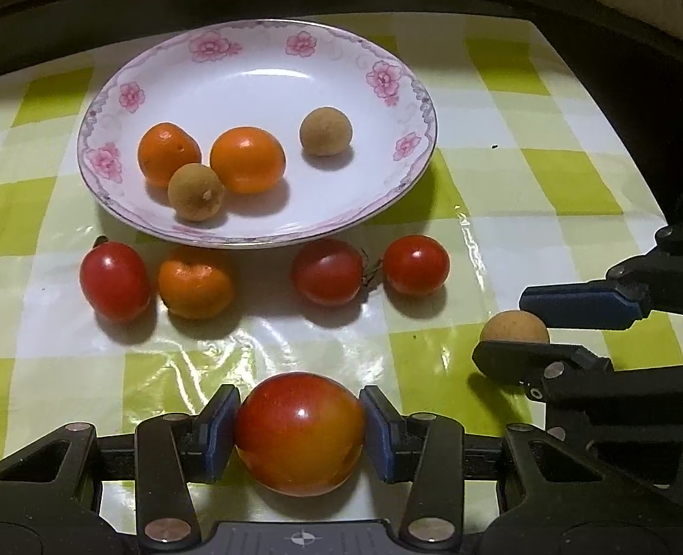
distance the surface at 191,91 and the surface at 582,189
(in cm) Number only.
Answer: 25.3
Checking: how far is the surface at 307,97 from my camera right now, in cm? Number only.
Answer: 25.6
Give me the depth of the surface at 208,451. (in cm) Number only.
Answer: 10.2
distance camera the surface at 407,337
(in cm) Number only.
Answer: 19.1
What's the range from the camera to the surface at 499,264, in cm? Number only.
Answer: 21.5
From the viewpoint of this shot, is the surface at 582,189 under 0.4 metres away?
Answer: yep
